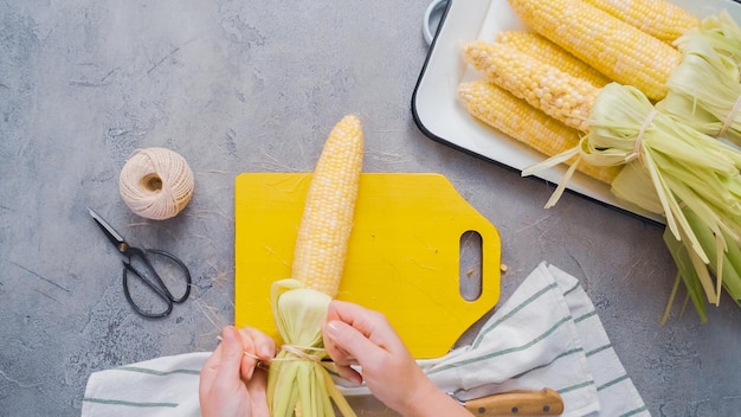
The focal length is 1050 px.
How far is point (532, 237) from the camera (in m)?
1.11
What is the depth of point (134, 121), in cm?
109.1
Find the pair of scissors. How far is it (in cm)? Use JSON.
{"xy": [145, 270], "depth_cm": 108.8}
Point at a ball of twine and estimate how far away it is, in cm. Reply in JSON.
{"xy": [156, 183], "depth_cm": 108.2}
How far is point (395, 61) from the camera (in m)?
1.10
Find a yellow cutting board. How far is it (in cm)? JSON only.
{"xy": [377, 254], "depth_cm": 108.4}
